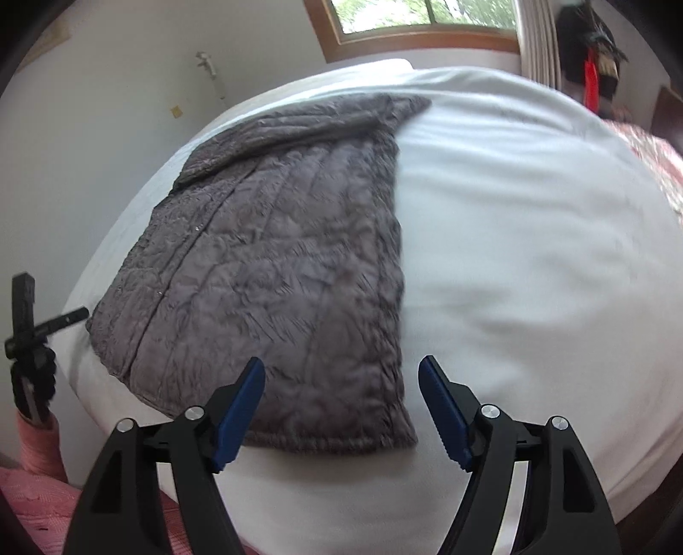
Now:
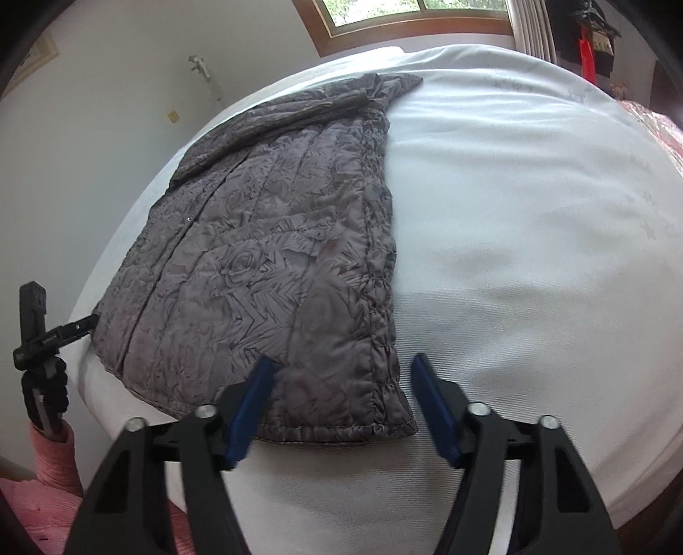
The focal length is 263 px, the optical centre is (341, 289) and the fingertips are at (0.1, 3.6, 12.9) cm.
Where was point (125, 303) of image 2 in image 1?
[131, 309]
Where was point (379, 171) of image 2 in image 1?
[389, 202]
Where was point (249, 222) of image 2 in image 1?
[262, 240]
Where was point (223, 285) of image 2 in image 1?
[239, 303]
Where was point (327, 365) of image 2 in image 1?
[343, 386]
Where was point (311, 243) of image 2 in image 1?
[326, 270]
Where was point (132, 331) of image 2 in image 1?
[139, 338]
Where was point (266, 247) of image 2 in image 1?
[281, 269]
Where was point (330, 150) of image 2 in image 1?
[342, 175]
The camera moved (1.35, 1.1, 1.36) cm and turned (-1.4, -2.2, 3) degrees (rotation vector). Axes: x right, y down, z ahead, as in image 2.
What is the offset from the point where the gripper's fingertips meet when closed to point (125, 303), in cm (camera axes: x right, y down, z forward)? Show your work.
Match in image 1: (131, 309)
Lens distortion: too large to triangulate
Estimated depth: about 20.2 cm
Right of the camera: about -22.3 cm
Down from the camera: about 1.4 cm
Offset = (right, down, depth) - fingertips = (-22.3, 1.4, 20.2) - (0.1, 3.6, 12.9) = (-22.4, -2.2, 7.3) cm
If I closed now, would that point be between the fingertips? no
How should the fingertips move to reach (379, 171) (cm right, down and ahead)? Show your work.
Match in image 1: (389, 202)
Lens distortion: too large to triangulate
Estimated depth: about 16.8 cm
Right of the camera: about 2.6 cm
Down from the camera: about -8.2 cm
Offset = (right, down, depth) - fingertips = (2.6, -8.2, 16.8) - (0.1, 3.6, 12.9) = (2.5, -11.8, 3.9) cm
If I closed now, would that point be between the fingertips? no
